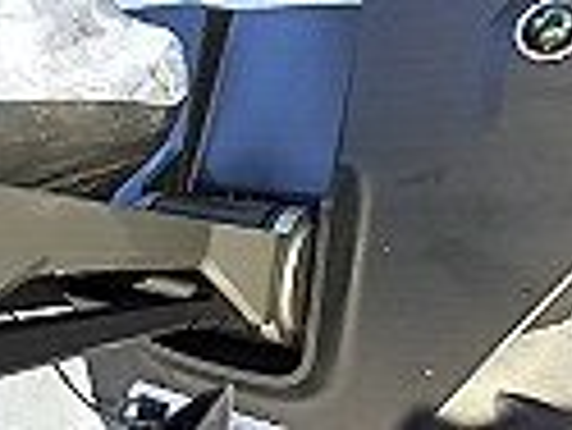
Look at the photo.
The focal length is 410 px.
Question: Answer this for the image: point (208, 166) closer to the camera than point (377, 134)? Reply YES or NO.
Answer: NO

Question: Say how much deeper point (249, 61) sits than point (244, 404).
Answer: roughly 11.0 centimetres

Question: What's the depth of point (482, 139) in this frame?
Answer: roughly 37.5 centimetres

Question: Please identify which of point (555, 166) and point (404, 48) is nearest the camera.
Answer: point (555, 166)

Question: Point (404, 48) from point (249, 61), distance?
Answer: roughly 20.8 centimetres

